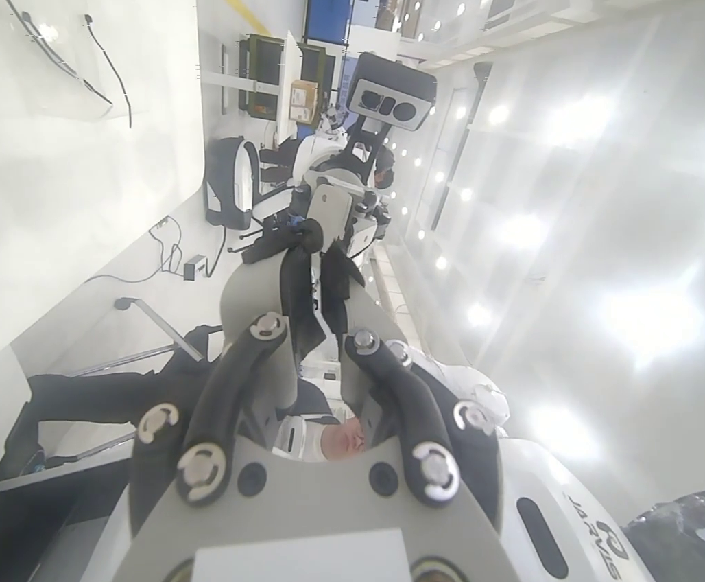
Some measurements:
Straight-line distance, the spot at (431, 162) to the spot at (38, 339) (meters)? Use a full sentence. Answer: distance from the spot at (431, 162) to the spot at (38, 339) is roughly 6.611m
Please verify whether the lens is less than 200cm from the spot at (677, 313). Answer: no
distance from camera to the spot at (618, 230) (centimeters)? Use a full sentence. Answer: Along the camera's viewing axis, the spot at (618, 230) is 397.7cm out.
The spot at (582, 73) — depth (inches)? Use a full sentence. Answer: The distance between the lens and the spot at (582, 73) is 160.8in.
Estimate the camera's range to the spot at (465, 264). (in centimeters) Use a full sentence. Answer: The distance from the camera to the spot at (465, 264) is 564.7cm.
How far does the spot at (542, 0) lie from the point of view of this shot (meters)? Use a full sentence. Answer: The range from the camera to the spot at (542, 0) is 4.117m.
